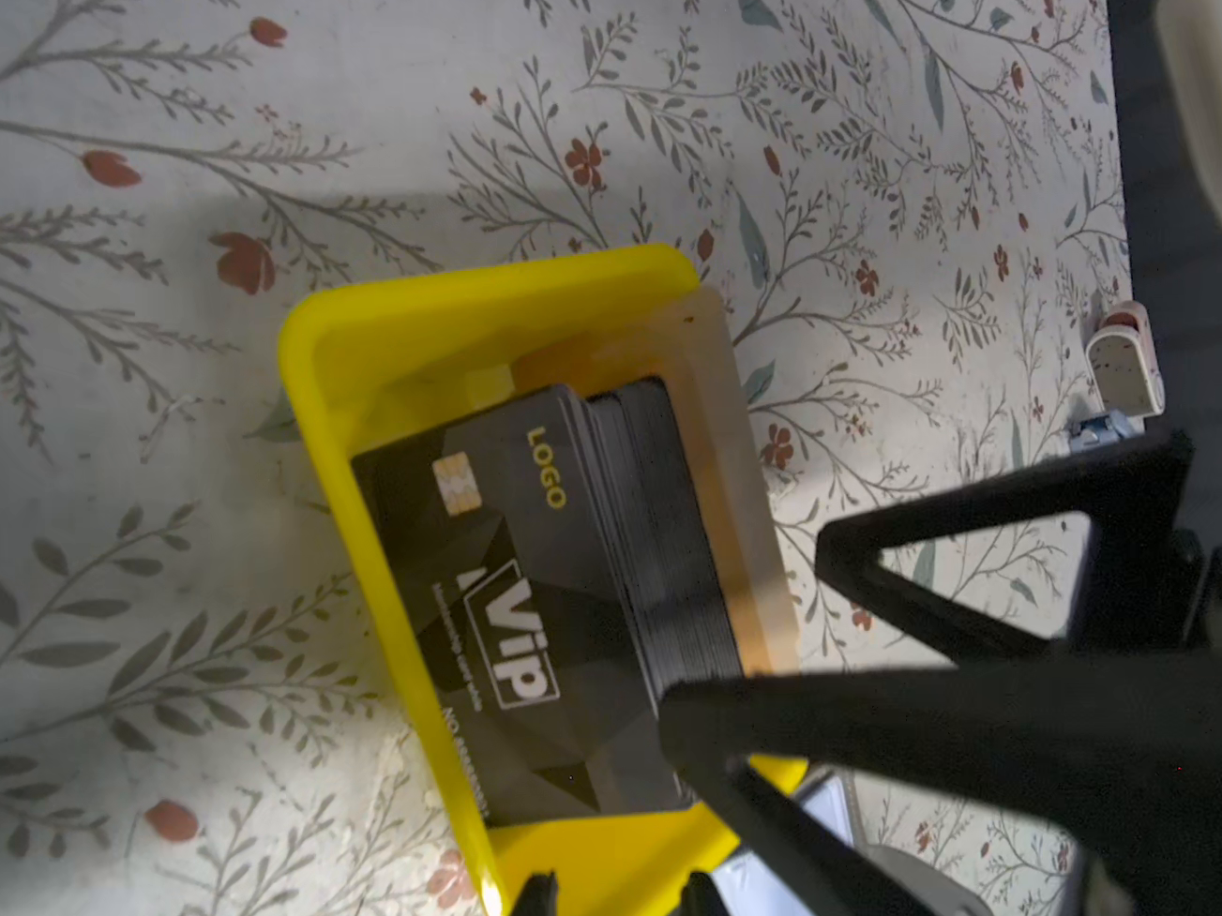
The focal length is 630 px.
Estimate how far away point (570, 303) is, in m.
0.14
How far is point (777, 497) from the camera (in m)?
0.23
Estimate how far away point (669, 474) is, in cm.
13.7
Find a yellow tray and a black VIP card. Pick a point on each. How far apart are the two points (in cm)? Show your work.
Yellow tray: pixel (393, 352), depth ≈ 12.4 cm
Black VIP card: pixel (480, 497), depth ≈ 12.6 cm
Difference across the image ≈ 3.1 cm
Depth difference = 12.6 - 12.4 = 0.2 cm
Straight-line distance = sqrt(difference across the image^2 + depth difference^2) = sqrt(3.1^2 + 0.2^2) = 3.1 cm
